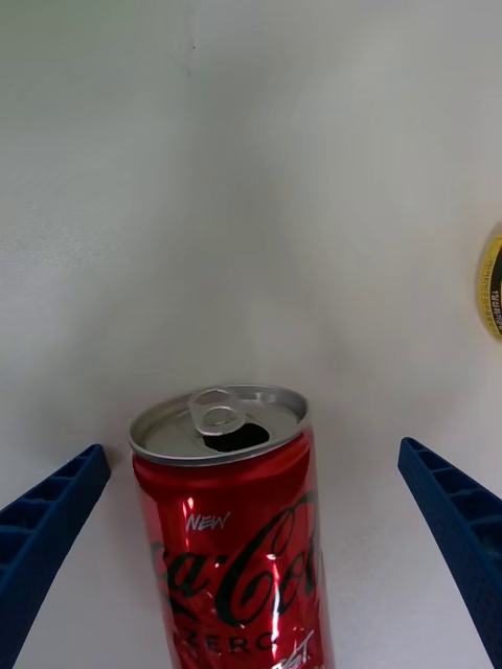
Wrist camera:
Query: Is the red can at <236, 523> further back in the scene than point <88, 319>? (Y/N)
Result: N.
Query: What's the length of the vector from the red can at <236, 523> to point <113, 541>?
Result: Around 7.1 cm.
Query: depth from camera for point <100, 381>
Result: Around 13.4 cm.
